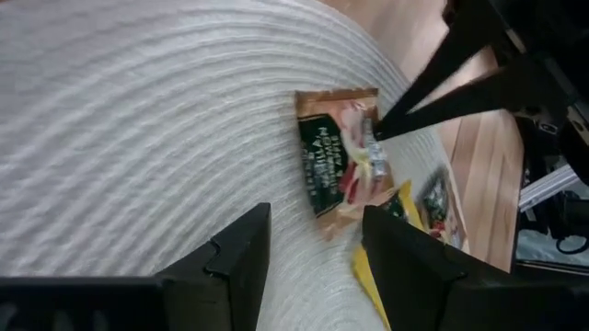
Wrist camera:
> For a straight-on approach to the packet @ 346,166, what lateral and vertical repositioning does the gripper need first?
right: 1.4 cm; up: 0.5 cm
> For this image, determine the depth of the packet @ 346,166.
approximately 14.8 cm
